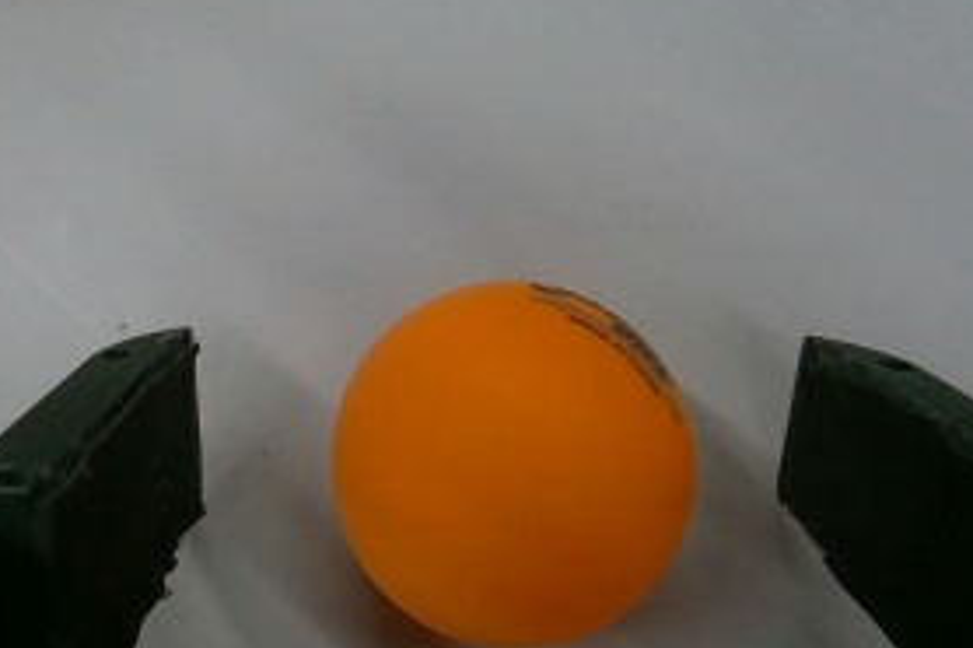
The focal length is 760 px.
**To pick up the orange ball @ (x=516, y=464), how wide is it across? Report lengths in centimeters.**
3.8 cm

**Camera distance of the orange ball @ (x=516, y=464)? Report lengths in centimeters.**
7.2 cm

